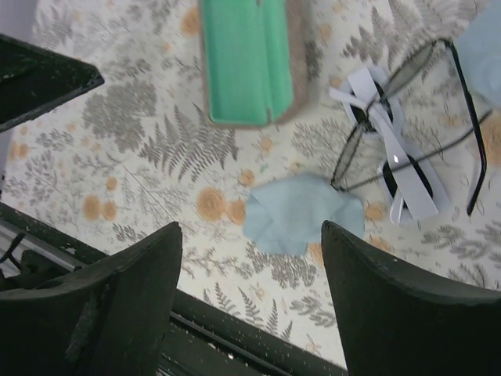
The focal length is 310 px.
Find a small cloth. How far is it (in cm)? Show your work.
Pixel: (287, 211)
Edge pixels: (243, 232), (355, 197)
Apparent size = √((355 - 243)² + (232 - 197)²) = 117 px
True size ≈ 12.6 cm
Distance = focal length · true size / apparent size = 310 · 12.6 / 117 = 33.4 cm
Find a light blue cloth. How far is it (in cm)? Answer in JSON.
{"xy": [479, 45], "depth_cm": 25.7}
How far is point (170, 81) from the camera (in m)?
0.406
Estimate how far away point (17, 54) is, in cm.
17.3
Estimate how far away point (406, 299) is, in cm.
6.8
